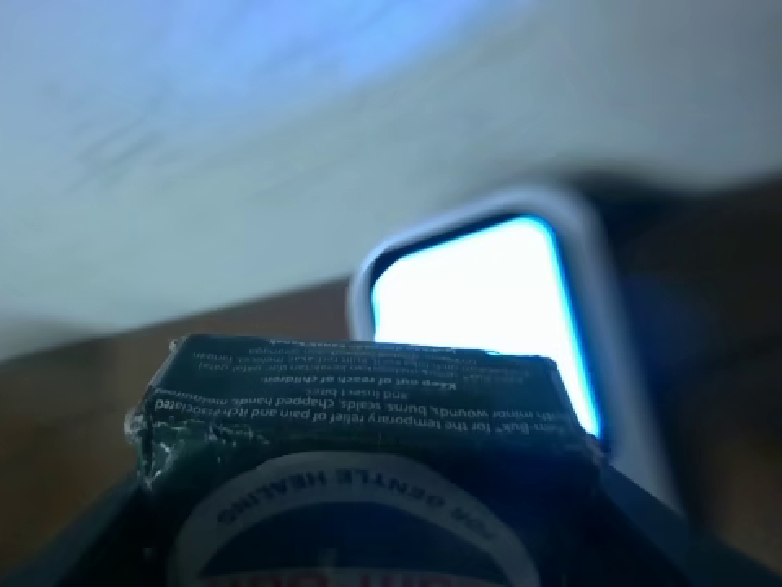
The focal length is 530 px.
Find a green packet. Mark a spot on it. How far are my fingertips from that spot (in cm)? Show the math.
Where the fingertips would meet: pixel (341, 485), depth ≈ 9.5 cm
Green packet: pixel (355, 463), depth ≈ 6.6 cm
Forward = object depth - fingertip depth = 6.6 - 9.5 = -2.9 cm
Right of the fingertips ≈ 0.2 cm
Down from the fingertips ≈ -1.3 cm
Distance = √(forward² + right² + down²) = √((-2.9)² + 0.2² + (-1.3)²) = 3.2 cm
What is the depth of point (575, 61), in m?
0.176
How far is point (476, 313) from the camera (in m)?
0.171
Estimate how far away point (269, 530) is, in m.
0.069
